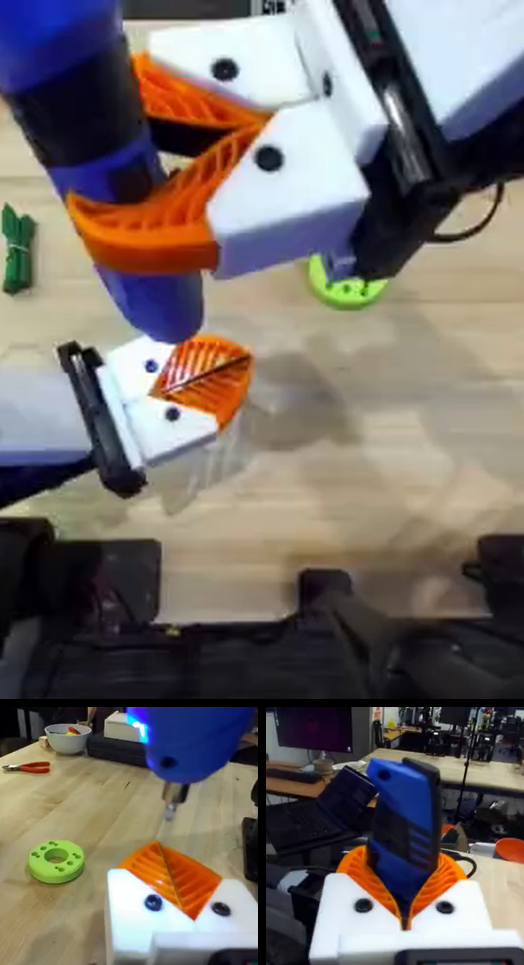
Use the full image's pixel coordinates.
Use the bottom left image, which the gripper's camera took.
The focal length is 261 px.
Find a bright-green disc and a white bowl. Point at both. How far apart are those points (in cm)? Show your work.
Bright-green disc: pixel (56, 860), depth ≈ 42.3 cm
White bowl: pixel (66, 737), depth ≈ 79.3 cm
Gap in the image plane ≈ 34.4 cm
Depth gap = 79.3 - 42.3 = 37.0 cm
Straight-line distance = √(gap in the image plane² + depth gap²) = √(34.4² + 37.0²) = 50.5 cm
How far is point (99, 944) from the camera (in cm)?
31.1
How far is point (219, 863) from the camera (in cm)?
44.1
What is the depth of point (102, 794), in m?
0.640
